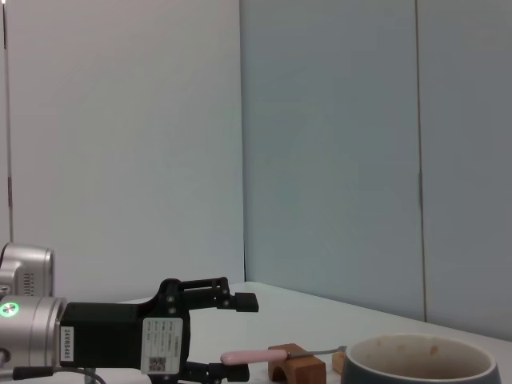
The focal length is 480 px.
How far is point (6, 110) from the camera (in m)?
0.730
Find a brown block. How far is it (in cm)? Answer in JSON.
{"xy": [302, 370], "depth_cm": 41.8}
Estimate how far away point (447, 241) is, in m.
0.635
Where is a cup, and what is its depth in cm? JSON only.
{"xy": [401, 358], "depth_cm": 29.7}
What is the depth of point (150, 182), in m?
0.859
